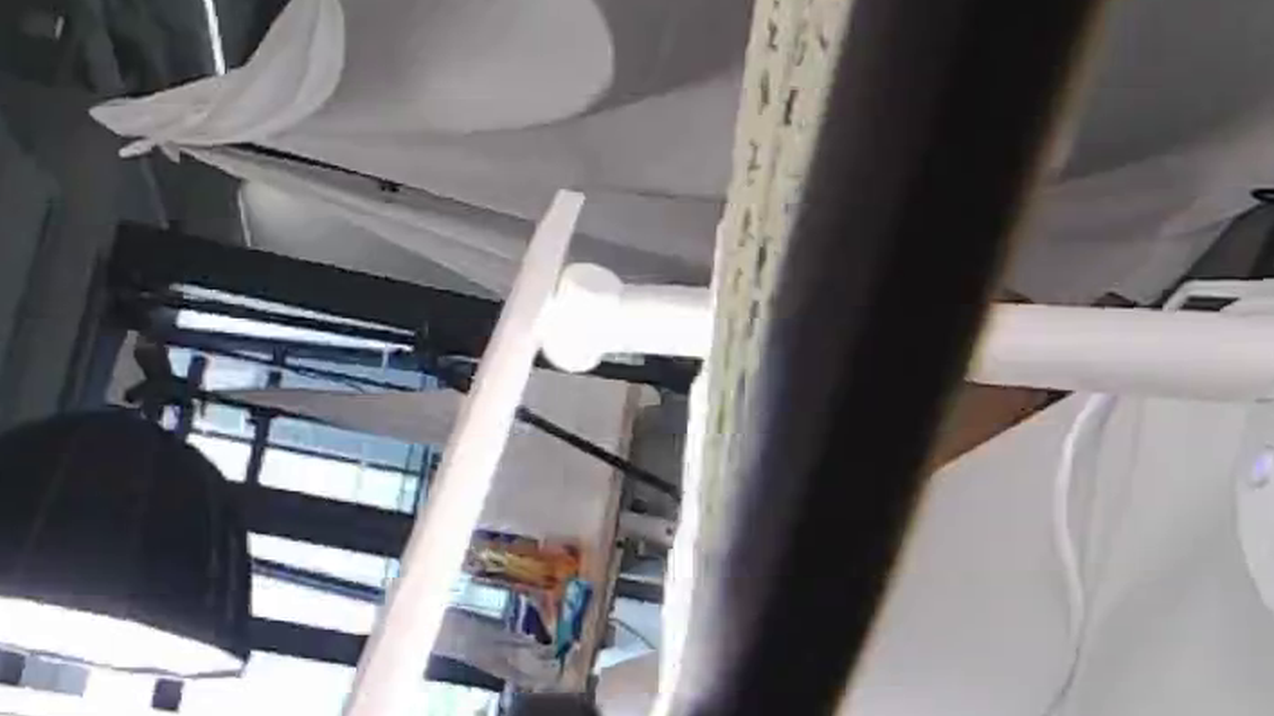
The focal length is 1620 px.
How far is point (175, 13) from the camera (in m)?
6.327
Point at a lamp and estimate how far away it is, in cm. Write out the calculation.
Location: (72, 562)
Edges: (59, 657), (107, 410)
Span in the image = sqrt((107 - 59)^2 + (657 - 410)^2) = 252 px
Physical span ≈ 54.1 cm
Depth = focal length * physical span / span in the image = 1620 * 54.1 / 252 = 347.8 cm
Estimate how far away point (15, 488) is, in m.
3.493
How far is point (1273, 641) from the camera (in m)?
0.651
